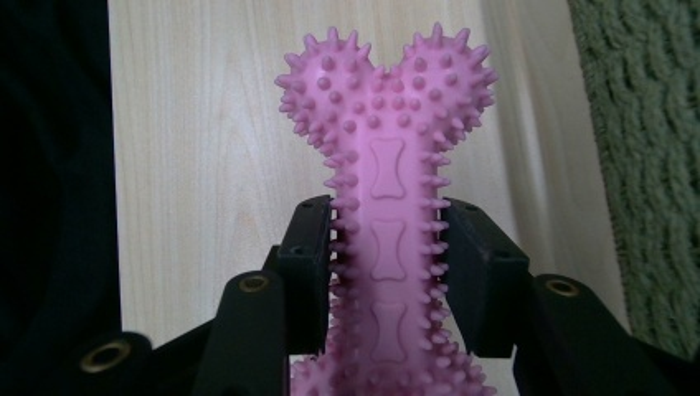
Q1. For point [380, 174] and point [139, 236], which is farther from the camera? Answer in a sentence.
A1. Point [139, 236] is farther.

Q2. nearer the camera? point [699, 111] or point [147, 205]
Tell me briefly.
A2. Point [699, 111], by the look of it.

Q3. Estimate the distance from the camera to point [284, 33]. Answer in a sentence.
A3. Its depth is about 19.2 centimeters.

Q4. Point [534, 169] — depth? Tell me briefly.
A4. Somewhere near 17.2 centimeters.

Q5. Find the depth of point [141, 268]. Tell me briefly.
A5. 18.5 centimeters.

